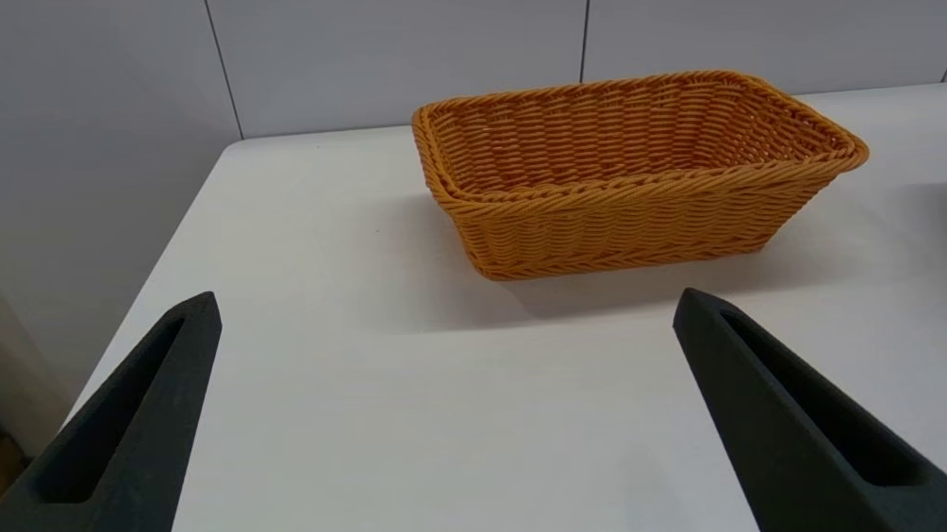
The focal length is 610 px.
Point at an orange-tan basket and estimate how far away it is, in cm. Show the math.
Location: (677, 196)
Edges: (433, 194), (866, 146)
Size in the image = √((866 − 433)² + (194 − 146)²) = 436 px
Real size ≈ 28.9 cm
Distance from the camera = focal length × real size / size in the image = 610 × 28.9 / 436 = 40.4 cm
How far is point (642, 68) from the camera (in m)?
0.663
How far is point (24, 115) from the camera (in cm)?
69.2
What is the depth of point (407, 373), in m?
0.403
